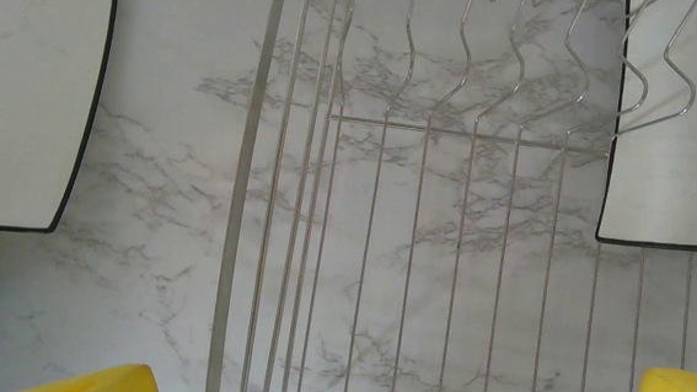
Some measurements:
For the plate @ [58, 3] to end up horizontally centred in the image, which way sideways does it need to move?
Right.

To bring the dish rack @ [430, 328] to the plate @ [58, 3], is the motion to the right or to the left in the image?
Left.

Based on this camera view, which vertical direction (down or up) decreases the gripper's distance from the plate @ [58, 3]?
Up.

